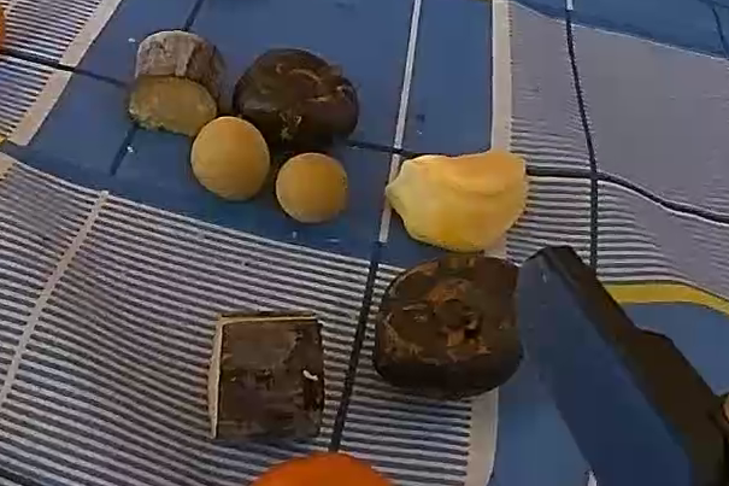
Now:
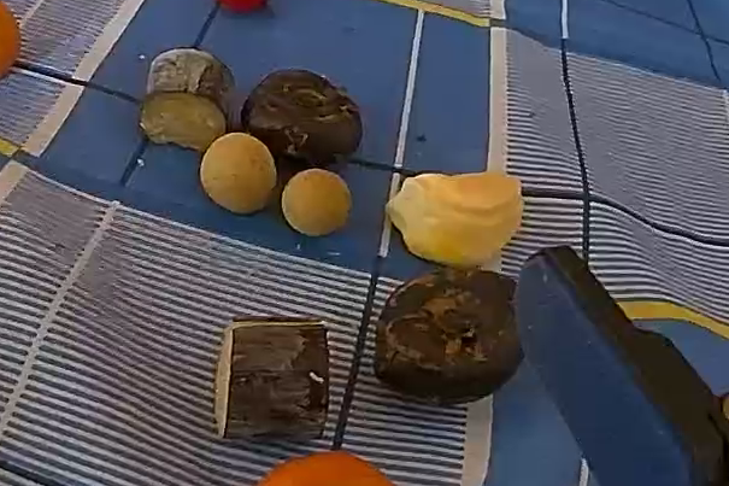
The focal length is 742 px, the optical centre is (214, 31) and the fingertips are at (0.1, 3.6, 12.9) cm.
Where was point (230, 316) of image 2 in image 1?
[222, 310]
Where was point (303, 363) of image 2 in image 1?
[295, 361]
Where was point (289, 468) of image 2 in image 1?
[284, 471]
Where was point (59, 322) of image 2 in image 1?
[47, 319]
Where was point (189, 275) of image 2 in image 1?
[181, 266]
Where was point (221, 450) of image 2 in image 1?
[214, 450]
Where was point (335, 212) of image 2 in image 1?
[332, 197]
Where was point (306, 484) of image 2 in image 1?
out of view
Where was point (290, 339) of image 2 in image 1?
[282, 336]
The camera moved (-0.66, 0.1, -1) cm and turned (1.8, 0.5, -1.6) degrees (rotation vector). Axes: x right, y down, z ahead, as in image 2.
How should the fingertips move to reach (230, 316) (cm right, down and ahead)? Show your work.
Match in image 1: (222, 310)
Lens distortion: large, but it mostly cancels out here
Corrected for the turn = (222, 310) rotated by (-1.8, -0.5, 1.6) degrees = (207, 337)
Parallax in x = 207 - 230 = -23 px
Pixels from centre = 207 - 214 = -7 px
Depth = (focal length * move right - pixels from centre * move ahead) / parallax = (742 * (-0.66) - (-7) * (-1)) / (-23) = (-489.72 - 7) / (-23) = -496.72 / (-23) = 21.6 cm
Right of the camera: about 0.5 cm
Down from the camera: about 8.7 cm
From the fingertips = (right, down, depth) - fingertips = (0.5, 8.7, 21.6) - (0.1, 3.6, 12.9) = (0.4, 5.1, 8.7) cm
Between the fingers? no
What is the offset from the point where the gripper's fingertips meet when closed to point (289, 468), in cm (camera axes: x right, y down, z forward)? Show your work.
Match in image 1: (284, 471)
Lens distortion: large, but it mostly cancels out here
Corrected for the turn = (284, 471) rotated by (-1.8, -0.5, 1.6) degrees = (266, 505)
Parallax in y = 505 - 468 = 37 px
Pixels from centre = 505 - 31 = 474 px
Depth = (focal length * move down - pixels from centre * move ahead) / parallax = (742 * 0.1 - 474 * (-1)) / 37 = (74.2 - (-474)) / 37 = 548.2 / 37 = 14.8 cm
Right of the camera: about 1.7 cm
Down from the camera: about 10.0 cm
From the fingertips = (right, down, depth) - fingertips = (1.7, 10.0, 14.8) - (0.1, 3.6, 12.9) = (1.6, 6.4, 1.9) cm
Between the fingers? no
